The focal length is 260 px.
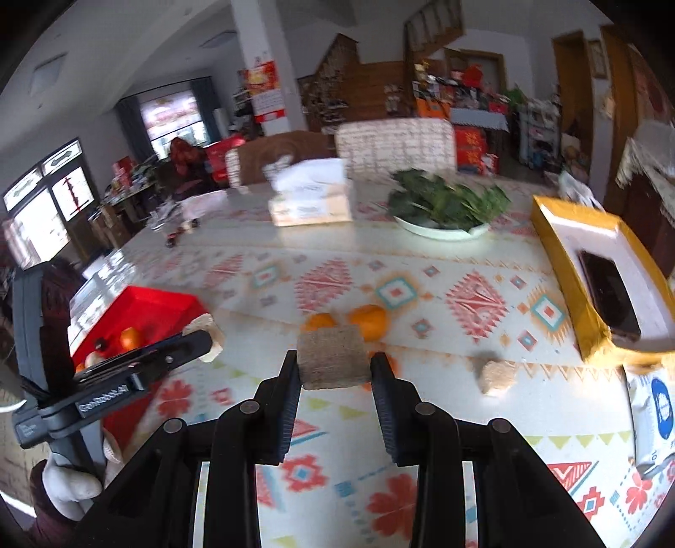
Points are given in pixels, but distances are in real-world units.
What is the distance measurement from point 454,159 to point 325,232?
2.054 feet

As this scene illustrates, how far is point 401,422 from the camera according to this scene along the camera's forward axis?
0.244 ft

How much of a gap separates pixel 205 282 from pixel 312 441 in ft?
1.020

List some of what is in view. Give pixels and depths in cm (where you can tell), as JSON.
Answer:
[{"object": "tissue box", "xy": [312, 202], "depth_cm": 41.6}, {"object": "yellow box", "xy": [591, 333]}, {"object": "white packet", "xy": [654, 417]}]

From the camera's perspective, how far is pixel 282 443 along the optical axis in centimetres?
7.0

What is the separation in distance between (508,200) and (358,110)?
370.1 centimetres

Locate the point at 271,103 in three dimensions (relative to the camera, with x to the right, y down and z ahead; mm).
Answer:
(-628, -1905, 2071)

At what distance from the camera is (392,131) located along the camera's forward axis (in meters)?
0.741

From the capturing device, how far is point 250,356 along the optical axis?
0.841 feet

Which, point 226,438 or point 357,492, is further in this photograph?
point 357,492

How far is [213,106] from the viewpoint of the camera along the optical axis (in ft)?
16.851

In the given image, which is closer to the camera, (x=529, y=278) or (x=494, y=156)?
(x=529, y=278)

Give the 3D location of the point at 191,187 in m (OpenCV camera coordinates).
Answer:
(-1.926, -1.406, 2.931)

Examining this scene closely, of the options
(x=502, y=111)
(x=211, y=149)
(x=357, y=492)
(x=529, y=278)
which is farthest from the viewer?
(x=211, y=149)

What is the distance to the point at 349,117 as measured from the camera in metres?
3.113

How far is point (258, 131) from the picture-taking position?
2.404m

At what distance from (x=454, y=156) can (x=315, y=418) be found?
34.60 inches

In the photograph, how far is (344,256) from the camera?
0.359 metres
